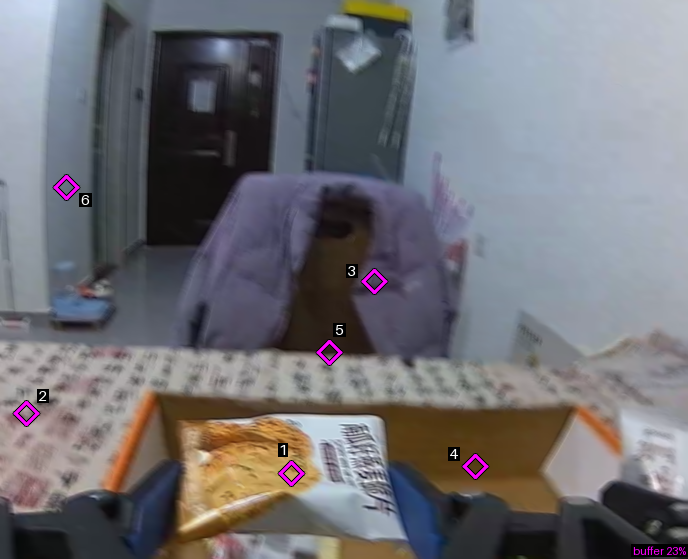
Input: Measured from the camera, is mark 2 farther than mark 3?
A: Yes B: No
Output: B
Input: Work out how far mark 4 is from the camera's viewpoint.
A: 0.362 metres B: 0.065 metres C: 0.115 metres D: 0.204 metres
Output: A
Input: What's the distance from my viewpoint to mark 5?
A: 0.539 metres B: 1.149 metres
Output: B
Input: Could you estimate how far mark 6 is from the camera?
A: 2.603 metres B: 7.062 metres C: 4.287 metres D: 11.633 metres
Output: A
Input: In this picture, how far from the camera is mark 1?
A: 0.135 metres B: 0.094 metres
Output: A
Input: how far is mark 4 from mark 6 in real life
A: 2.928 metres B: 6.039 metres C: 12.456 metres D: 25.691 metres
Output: A
